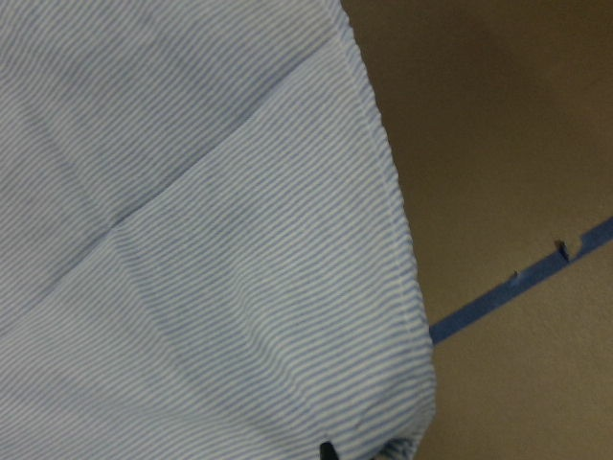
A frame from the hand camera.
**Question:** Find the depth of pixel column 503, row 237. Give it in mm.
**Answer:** Roughly 214 mm.

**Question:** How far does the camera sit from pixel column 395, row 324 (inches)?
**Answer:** Roughly 5.9 in.

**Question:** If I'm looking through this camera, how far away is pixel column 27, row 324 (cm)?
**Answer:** Roughly 23.0 cm.

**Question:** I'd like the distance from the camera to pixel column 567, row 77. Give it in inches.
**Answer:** Roughly 7.9 in.

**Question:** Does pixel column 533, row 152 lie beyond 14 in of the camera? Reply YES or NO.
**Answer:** NO.

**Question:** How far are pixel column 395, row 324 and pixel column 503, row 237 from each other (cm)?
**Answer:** Roughly 9.5 cm.

